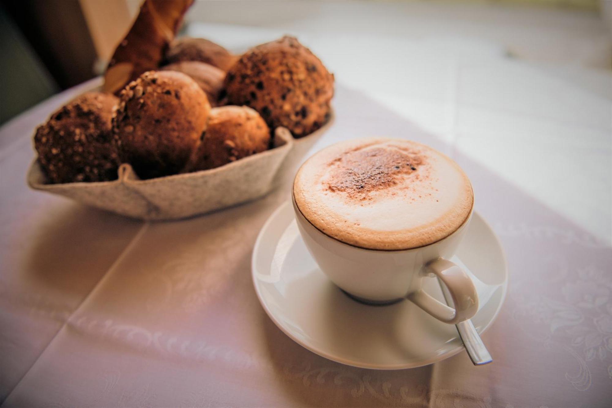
(1) How wide is the white saucer from the gripper's point of view, in millimeters? Digits only.
Solution: 144
(2) For my lab report, what is the width of the white ceramic cup, in millimeters? Digits only.
Solution: 95
(3) Give your best guess for how wide the seeded bread roll at pixel (160, 122) is. Use millimeters. Digits only.
Solution: 78
(4) Length of the cappuccino, in millimeters? Digits only.
Solution: 103
(5) Find the distance between the seeded bread roll at pixel (160, 122) and the camera. Use millimeters. Digits only.
Solution: 318
(6) What's the camera depth reading for the cappuccino, in millimeters? Digits only.
Solution: 263
